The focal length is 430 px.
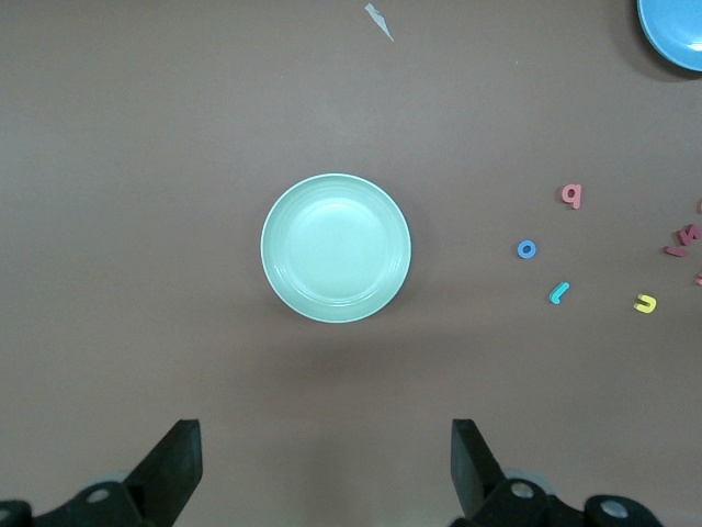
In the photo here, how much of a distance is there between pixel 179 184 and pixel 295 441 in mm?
403

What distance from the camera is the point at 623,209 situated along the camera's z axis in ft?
1.882

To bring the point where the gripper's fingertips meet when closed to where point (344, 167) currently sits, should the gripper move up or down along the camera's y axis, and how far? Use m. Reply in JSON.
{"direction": "up", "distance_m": 0.196}

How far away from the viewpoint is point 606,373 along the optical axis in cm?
61.2

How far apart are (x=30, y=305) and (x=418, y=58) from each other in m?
0.633

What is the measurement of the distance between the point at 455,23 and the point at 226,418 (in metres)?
0.626

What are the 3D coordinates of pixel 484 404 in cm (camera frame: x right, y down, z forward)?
(19.0, 19.9, 62.0)

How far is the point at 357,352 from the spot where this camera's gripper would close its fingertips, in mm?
447

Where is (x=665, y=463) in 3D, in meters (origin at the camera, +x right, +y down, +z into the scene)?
(0.467, 0.294, 0.633)

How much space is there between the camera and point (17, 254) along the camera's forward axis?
0.586 metres

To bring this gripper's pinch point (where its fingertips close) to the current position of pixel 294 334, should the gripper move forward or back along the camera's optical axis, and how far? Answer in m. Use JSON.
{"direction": "forward", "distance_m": 0.439}

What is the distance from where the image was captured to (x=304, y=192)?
0.559m

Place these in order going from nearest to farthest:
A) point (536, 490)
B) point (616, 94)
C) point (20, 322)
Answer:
point (536, 490) → point (616, 94) → point (20, 322)

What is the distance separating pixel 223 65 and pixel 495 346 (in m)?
0.529

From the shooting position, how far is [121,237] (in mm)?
582

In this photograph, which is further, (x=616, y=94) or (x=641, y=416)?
(x=641, y=416)

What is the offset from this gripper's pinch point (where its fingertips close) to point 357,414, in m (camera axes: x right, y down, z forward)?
(0.014, 0.152, 0.459)

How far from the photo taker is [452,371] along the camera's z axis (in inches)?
24.09

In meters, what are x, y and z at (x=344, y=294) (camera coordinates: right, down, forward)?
(-0.013, 0.036, 0.586)

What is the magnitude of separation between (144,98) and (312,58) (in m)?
0.226

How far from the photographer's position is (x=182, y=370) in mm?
613

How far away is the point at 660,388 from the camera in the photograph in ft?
2.016

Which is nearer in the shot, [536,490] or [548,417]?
[536,490]

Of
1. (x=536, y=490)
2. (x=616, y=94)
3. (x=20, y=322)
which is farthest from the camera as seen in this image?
(x=20, y=322)

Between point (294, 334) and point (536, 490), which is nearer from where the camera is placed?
point (536, 490)

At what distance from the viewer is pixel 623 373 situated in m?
0.611

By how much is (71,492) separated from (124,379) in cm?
20.8
